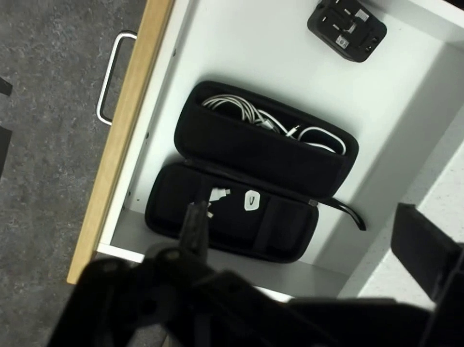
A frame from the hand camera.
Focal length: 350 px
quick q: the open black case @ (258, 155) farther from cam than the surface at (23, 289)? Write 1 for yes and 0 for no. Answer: 0
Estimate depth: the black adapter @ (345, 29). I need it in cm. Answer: 40.8cm
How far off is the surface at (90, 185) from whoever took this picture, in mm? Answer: 1241mm
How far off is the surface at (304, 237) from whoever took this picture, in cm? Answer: 52.1cm
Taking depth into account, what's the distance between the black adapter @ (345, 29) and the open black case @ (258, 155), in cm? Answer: 18.1cm
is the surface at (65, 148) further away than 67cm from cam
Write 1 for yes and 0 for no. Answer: 1
